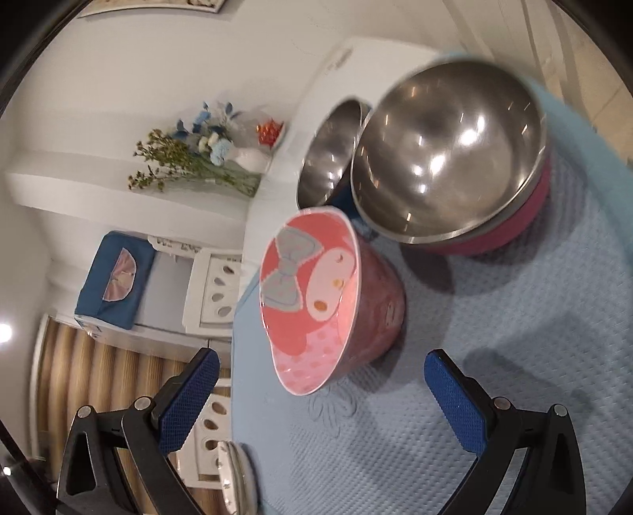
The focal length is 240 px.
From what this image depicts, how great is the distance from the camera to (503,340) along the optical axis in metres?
0.090

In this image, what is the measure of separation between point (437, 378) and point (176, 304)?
131.1 centimetres

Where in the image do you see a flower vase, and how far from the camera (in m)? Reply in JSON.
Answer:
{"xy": [249, 158], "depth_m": 0.757}

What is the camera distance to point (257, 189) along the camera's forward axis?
0.883 m

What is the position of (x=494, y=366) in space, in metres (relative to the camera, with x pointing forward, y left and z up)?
(0.091, -0.085, -0.041)

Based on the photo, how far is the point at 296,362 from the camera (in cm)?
18.3

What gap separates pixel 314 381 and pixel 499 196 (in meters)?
0.162

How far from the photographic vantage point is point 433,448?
104 millimetres

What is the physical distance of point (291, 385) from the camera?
160mm

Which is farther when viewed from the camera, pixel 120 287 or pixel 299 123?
pixel 120 287

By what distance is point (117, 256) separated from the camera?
3.255 feet

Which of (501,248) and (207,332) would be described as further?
(207,332)

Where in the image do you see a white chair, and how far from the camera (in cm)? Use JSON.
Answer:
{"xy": [213, 289], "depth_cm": 80.9}

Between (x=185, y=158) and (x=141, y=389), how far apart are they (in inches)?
59.47

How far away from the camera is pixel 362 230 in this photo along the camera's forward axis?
0.210 metres

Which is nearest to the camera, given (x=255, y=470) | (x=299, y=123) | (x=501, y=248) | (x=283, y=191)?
(x=501, y=248)

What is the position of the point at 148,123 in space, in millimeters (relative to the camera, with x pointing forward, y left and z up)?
(616, 648, 598)

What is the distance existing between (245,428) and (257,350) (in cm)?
16.3

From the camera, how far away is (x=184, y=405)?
68mm

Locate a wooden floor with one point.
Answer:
[91,368]
